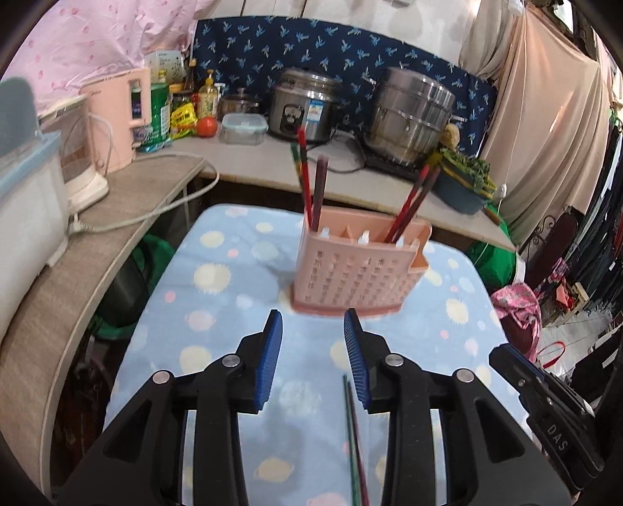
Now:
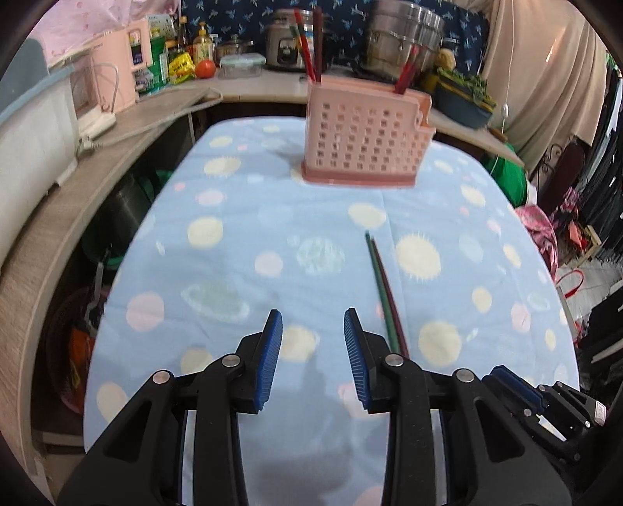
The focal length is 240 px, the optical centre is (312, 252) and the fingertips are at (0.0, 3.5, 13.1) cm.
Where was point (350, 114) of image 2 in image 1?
[343, 263]
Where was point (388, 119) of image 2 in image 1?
[382, 266]
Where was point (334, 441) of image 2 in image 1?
out of view
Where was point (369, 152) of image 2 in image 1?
[358, 292]
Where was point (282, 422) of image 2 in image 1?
out of view
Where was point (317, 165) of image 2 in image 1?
[305, 300]
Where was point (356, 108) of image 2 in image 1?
[350, 258]
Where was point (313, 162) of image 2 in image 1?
[301, 297]
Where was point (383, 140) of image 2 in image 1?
[374, 283]
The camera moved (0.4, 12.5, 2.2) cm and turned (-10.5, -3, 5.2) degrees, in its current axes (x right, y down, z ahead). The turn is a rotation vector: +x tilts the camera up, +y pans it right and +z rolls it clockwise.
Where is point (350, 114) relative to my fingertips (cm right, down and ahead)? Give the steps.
Same point in image 1: (343, 263)
Lens distortion: too large to triangulate
Estimated depth ≈ 25.4 cm
Right of the camera ≈ 4.6 cm
Down from the camera ≈ -16.7 cm
Offset = (right, down, depth) − fingertips = (4.6, -16.7, 25.4) − (0.0, 3.5, 13.1) = (4.6, -20.2, 12.3) cm
Between the fingers? no
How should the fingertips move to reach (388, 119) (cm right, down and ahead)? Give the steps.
Same point in image 1: (382, 266)
Lens distortion: too large to triangulate
Estimated depth ≈ 25.9 cm
Right of the camera ≈ 9.7 cm
Down from the camera ≈ -16.9 cm
Offset = (right, down, depth) − fingertips = (9.7, -16.9, 25.9) − (0.0, 3.5, 13.1) = (9.7, -20.4, 12.8) cm
Between the fingers? no
